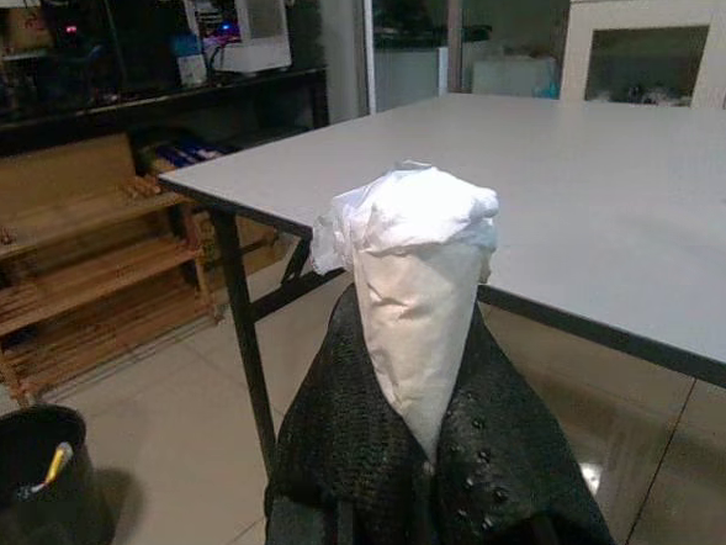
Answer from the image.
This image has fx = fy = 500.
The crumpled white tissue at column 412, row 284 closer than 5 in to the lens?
Yep

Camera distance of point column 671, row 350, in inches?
11.5 in

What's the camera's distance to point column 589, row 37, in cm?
119.8 cm

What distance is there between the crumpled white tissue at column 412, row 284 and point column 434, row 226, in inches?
0.3 in

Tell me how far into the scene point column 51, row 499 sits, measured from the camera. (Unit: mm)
803 mm

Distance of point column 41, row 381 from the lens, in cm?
125.9 cm

